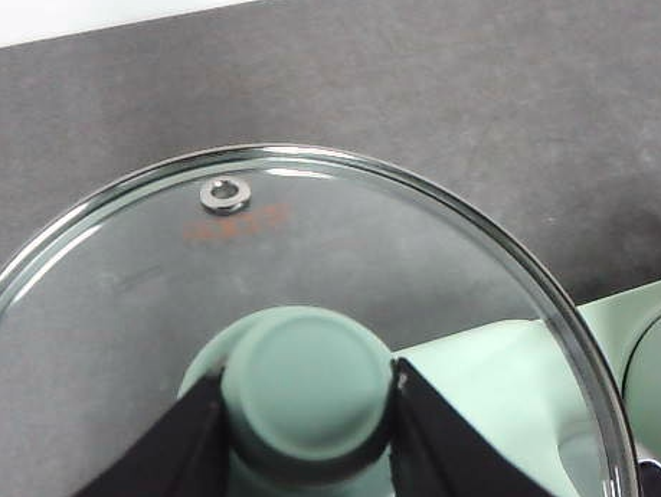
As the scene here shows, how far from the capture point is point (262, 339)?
0.366 feet

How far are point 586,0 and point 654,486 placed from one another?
1.373 feet

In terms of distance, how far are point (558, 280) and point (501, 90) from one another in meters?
0.15

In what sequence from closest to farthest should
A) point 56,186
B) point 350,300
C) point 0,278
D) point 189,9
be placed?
1. point 0,278
2. point 350,300
3. point 56,186
4. point 189,9

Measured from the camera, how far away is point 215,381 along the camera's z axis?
0.363 ft

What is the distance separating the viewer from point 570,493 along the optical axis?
0.553 feet

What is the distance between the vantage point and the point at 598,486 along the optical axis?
0.15 m

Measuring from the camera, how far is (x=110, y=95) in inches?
17.90

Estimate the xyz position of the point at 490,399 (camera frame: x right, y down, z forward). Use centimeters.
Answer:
(4.1, 3.9, 17.3)

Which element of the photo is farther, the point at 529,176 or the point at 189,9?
the point at 189,9

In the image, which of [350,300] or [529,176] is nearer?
[350,300]

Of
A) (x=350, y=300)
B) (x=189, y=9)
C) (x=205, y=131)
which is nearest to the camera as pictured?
(x=350, y=300)

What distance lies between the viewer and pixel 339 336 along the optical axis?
11.4 cm

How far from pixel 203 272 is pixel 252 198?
0.077 feet

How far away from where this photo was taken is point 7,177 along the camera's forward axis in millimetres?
420

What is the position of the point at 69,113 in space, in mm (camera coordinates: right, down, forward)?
(-180, -94, 445)

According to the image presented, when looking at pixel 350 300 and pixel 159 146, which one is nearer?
pixel 350 300

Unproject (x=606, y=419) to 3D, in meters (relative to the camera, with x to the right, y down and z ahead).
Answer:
(0.064, 0.040, 0.156)

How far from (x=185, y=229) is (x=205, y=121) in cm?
30.2

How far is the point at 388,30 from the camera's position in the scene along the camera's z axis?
0.51 meters

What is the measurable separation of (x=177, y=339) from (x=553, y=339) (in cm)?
9.5

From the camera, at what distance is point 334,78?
1.576ft

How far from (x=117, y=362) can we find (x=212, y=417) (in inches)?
2.87
